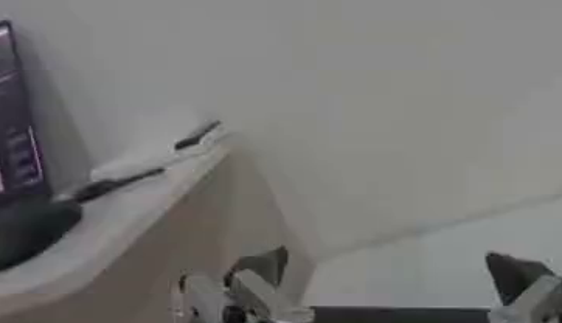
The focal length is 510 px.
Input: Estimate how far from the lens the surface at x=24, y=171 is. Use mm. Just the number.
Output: 737
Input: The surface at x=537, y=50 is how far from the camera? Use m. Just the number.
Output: 0.565
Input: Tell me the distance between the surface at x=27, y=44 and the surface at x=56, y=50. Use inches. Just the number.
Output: 1.7
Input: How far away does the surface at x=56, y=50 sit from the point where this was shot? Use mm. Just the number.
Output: 749
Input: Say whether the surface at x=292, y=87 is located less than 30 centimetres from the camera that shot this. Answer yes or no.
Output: No
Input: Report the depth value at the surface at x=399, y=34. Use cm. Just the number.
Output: 60.8
